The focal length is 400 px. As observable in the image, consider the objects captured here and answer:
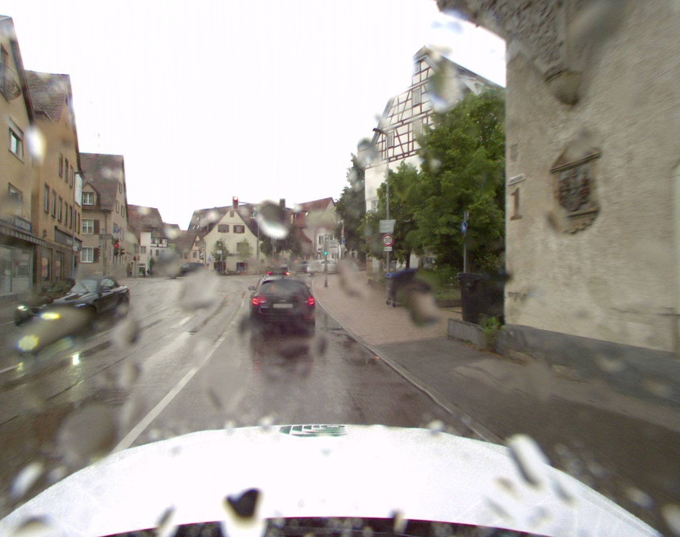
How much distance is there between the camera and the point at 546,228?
6180 millimetres

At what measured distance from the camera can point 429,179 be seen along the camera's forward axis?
1704cm

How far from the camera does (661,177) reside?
457 cm

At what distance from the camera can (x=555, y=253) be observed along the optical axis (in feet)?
19.7

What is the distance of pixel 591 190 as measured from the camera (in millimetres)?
5407

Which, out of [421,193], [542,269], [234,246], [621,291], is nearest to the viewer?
[621,291]

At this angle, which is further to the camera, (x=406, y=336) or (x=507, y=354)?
(x=406, y=336)

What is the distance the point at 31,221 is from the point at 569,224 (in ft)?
78.6

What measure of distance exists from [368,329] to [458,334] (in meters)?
2.72

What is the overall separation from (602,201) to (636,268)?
3.01ft

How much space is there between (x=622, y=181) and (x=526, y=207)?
1632 mm

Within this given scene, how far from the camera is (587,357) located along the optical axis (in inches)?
214

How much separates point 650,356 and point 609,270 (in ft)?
3.43

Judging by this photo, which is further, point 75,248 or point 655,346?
point 75,248

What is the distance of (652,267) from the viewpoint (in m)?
4.67

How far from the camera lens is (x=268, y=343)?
346 inches

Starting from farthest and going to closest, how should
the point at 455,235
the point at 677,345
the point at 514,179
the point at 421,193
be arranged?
1. the point at 421,193
2. the point at 455,235
3. the point at 514,179
4. the point at 677,345

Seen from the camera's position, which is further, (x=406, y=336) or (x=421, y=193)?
(x=421, y=193)

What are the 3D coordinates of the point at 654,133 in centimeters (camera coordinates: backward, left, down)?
(-463, -332, -142)

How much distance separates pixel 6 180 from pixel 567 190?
19.9 metres

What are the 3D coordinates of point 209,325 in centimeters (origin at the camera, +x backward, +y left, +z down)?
(-1145, 387, 165)

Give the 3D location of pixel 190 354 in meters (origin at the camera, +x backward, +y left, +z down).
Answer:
(-7.48, 2.90, 1.63)

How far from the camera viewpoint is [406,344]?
8.43 metres
